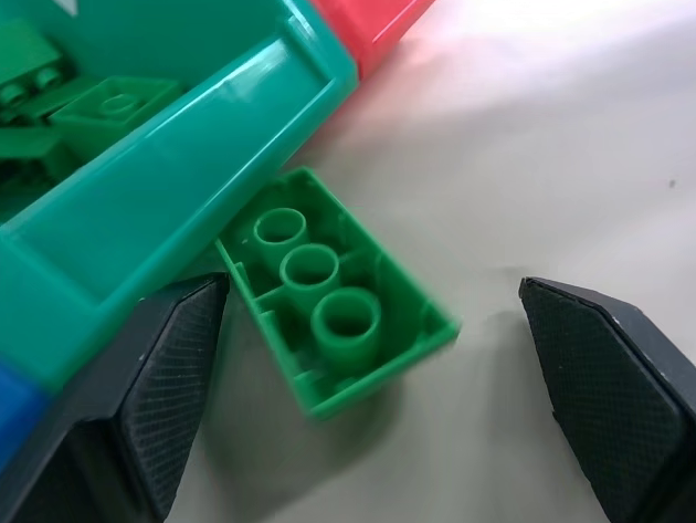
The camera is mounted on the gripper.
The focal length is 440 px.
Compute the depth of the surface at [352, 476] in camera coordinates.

approx. 83 mm

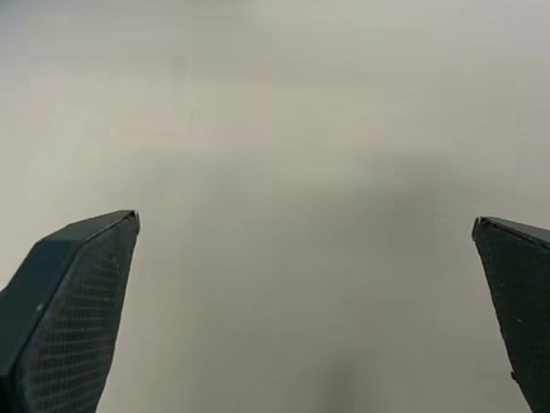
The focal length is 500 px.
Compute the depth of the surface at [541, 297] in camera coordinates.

approx. 77 mm

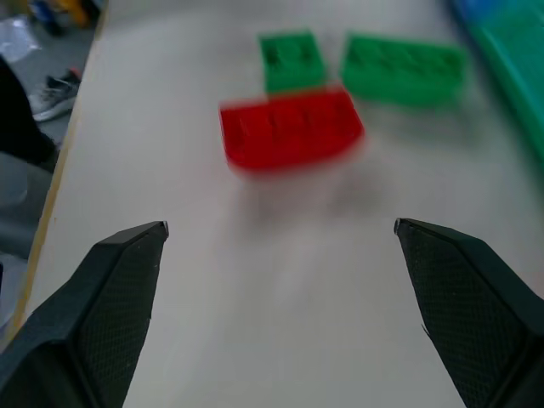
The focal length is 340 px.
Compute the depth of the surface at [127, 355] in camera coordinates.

approx. 71 mm

